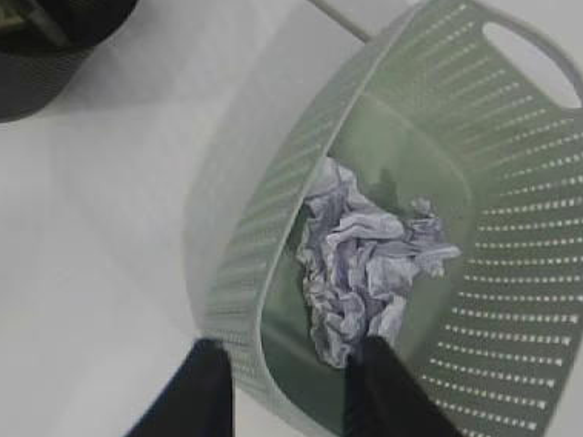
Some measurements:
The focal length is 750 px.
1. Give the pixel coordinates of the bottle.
Bottle not visible.
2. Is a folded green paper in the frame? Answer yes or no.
No.
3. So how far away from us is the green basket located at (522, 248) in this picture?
0.414 meters.
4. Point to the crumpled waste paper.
(362, 262)
